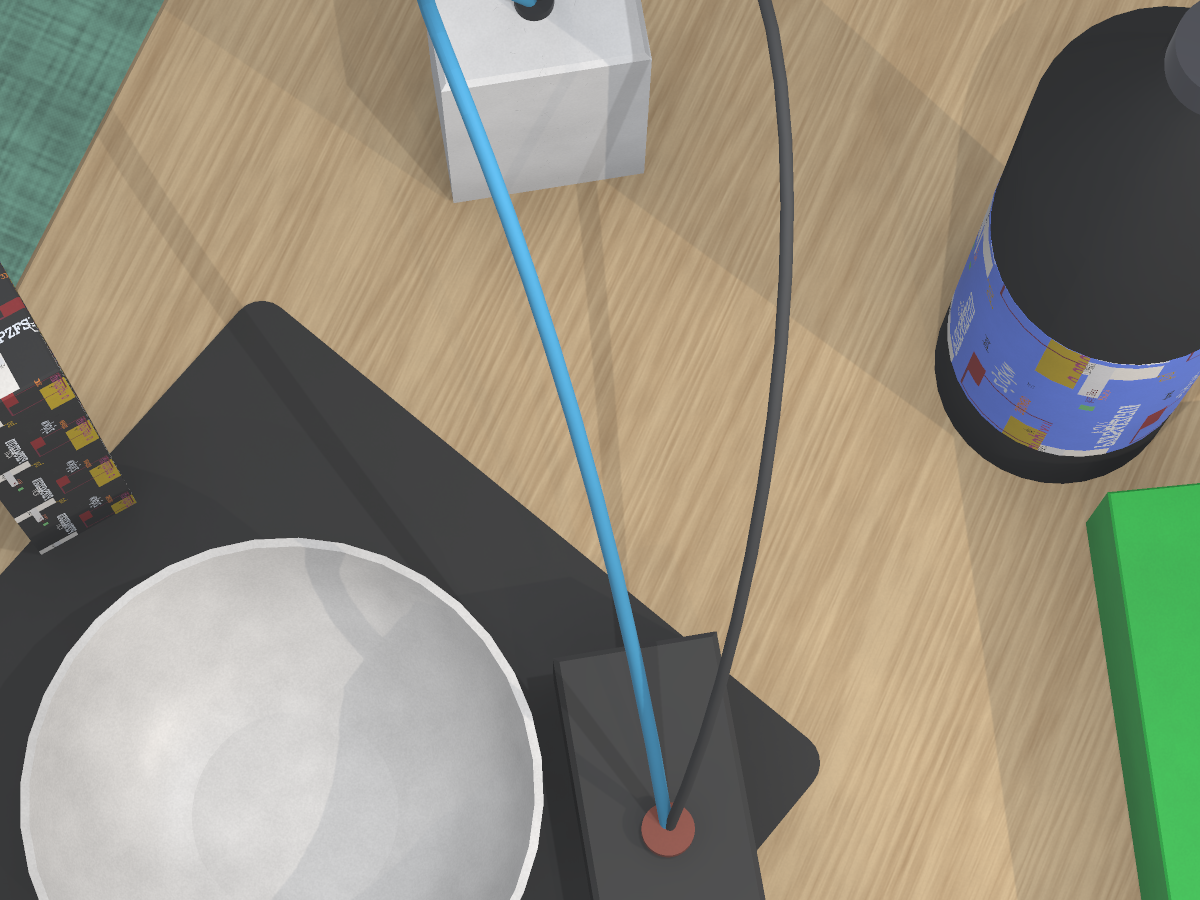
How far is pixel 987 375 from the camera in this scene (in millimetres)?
1048

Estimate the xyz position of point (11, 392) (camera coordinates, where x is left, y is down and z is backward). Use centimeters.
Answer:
(17.9, -1.7, -94.3)

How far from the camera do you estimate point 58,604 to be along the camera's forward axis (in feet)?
3.623

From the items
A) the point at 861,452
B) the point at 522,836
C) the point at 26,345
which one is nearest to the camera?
the point at 26,345

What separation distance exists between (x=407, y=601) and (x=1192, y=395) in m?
0.297

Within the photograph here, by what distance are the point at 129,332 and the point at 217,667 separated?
13.2cm

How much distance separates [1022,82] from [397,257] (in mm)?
242

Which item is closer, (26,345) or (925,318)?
(26,345)

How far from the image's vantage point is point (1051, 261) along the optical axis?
92.0 cm

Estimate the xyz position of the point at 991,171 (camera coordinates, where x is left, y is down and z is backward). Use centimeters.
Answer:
(-14.5, -10.3, -114.9)

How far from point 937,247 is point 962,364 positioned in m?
0.083

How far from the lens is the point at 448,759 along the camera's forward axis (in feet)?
3.540

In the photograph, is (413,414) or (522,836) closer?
(522,836)

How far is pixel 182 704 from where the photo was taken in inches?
42.69

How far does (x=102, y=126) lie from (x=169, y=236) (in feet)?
0.165

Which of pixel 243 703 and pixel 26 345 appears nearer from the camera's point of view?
pixel 26 345

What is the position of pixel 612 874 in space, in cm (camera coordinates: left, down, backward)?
(-0.4, 14.2, -103.9)

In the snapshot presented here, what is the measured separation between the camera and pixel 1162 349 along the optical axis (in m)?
0.954

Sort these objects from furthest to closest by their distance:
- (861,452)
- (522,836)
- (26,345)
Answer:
(861,452) → (522,836) → (26,345)

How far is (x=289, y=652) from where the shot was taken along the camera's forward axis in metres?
1.088

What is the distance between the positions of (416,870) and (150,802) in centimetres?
9.6

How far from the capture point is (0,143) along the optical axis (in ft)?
5.987

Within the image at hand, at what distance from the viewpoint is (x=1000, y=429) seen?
1.080m
